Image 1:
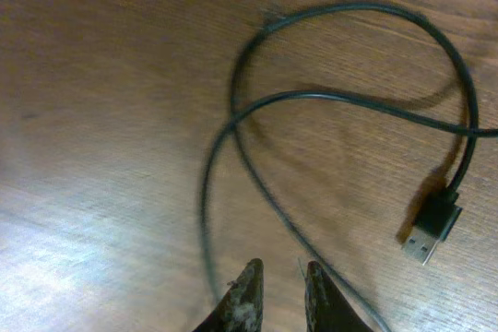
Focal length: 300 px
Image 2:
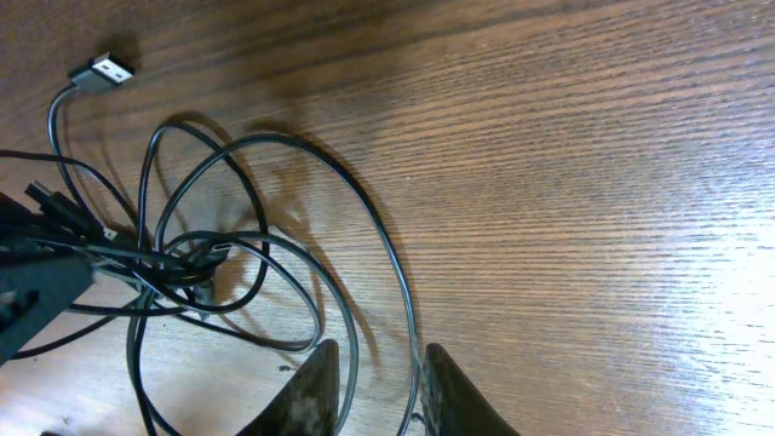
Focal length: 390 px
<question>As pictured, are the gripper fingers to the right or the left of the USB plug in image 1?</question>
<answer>left</answer>
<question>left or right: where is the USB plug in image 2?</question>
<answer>left</answer>
